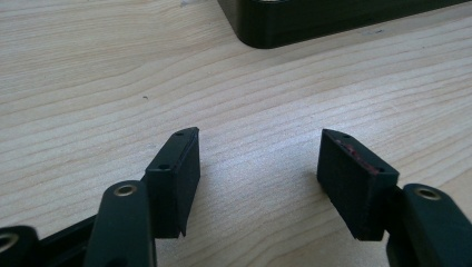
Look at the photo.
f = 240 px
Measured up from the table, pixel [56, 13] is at 0.0 centimeters.
